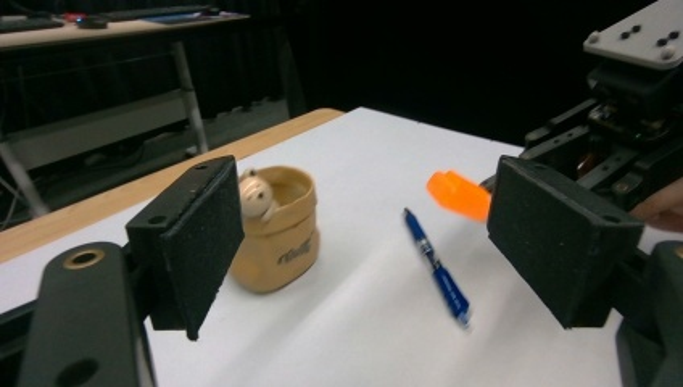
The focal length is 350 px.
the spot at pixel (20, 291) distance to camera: 29.6 centimeters
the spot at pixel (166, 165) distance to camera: 187.1 centimeters
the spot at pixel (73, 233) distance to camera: 38.7 centimeters
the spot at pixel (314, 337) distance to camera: 25.4 centimeters
